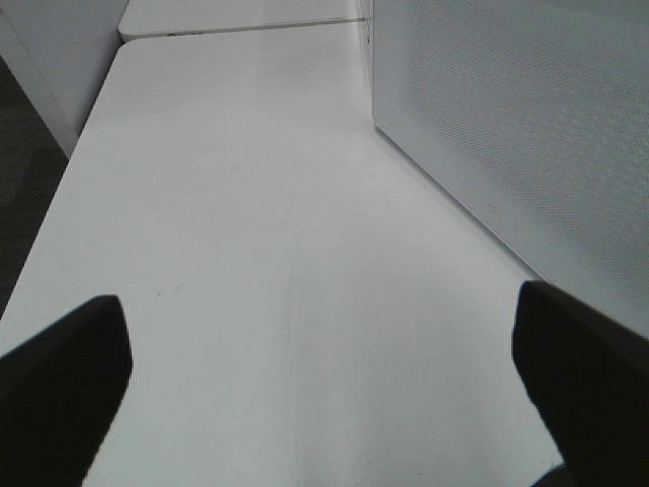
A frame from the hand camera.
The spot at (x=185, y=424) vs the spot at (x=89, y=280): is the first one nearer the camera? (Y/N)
Y
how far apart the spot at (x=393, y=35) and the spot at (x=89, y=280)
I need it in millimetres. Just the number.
345
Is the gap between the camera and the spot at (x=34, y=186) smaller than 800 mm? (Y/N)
N
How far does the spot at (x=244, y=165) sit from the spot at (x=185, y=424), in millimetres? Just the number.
266
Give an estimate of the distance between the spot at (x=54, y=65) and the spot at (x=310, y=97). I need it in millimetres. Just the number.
285
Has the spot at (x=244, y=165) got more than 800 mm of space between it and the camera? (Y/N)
N
